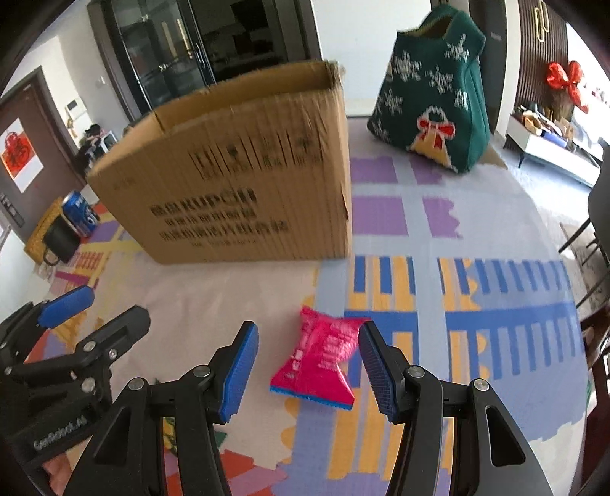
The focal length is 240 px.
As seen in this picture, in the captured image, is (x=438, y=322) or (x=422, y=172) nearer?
(x=438, y=322)

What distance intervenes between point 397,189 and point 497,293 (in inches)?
6.57

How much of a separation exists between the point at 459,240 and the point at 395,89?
202 millimetres

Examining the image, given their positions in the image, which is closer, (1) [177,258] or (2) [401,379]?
(2) [401,379]

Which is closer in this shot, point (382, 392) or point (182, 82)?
point (382, 392)

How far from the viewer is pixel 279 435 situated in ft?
0.453

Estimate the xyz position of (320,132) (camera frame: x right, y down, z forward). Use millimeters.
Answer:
(6, -69, 110)

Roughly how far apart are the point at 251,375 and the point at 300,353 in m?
0.056

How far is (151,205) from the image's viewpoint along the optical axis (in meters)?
0.162

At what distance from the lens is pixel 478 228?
0.687 ft

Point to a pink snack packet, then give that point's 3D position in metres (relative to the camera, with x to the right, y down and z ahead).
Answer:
[324, 361], at (0.010, 0.063, 0.141)

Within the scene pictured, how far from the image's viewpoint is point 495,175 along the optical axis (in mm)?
253

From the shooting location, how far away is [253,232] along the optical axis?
0.188 meters

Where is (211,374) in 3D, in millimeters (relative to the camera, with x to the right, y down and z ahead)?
(-35, 40, 73)

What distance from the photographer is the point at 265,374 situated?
6.59 inches

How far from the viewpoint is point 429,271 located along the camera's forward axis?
194 mm

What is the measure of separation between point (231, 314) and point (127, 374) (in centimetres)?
14.9

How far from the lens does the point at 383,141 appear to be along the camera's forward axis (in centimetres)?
33.0
